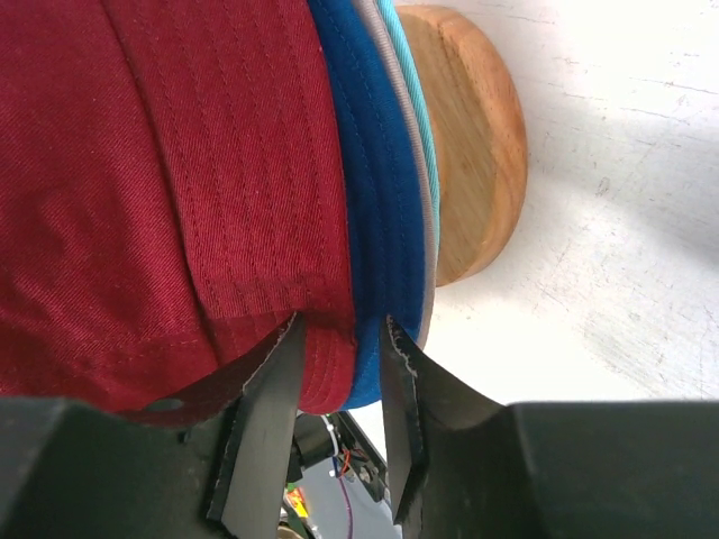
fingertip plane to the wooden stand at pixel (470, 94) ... 0.095 m.
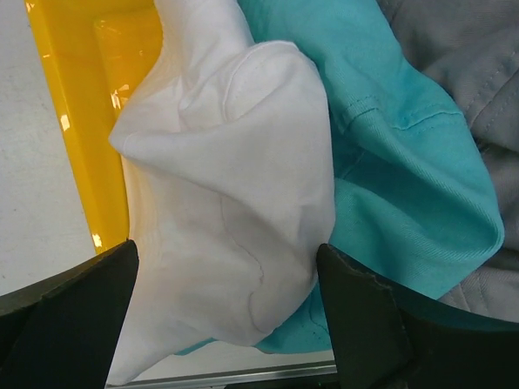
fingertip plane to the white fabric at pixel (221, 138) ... 0.030 m.
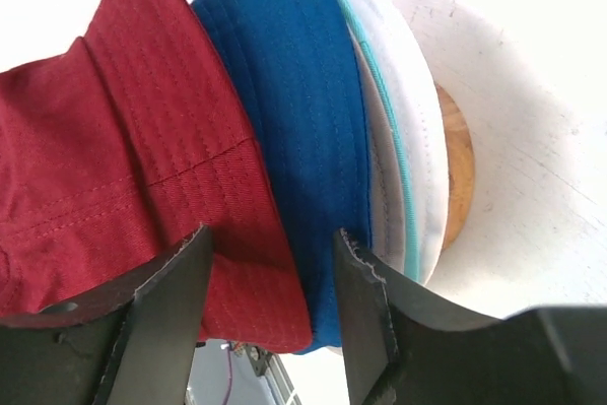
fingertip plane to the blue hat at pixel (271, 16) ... 0.060 m.
